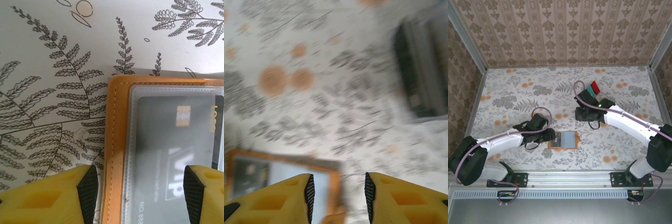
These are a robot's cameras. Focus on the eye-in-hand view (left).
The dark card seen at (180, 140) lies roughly 3 centimetres from the fingertips.
